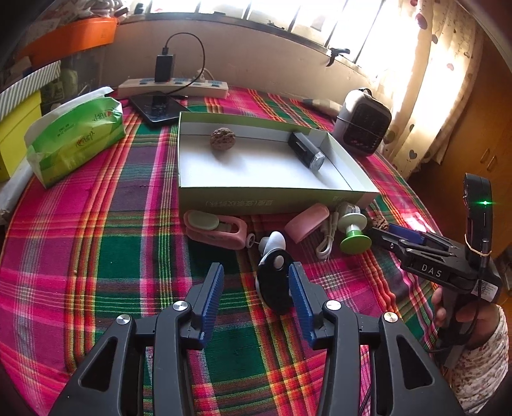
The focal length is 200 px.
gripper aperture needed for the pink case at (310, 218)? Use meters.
0.019 meters
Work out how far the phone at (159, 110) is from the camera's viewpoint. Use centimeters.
25.7 centimeters
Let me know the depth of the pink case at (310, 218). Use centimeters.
17.1 centimeters
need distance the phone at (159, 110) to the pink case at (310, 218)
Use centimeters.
28.2 centimeters
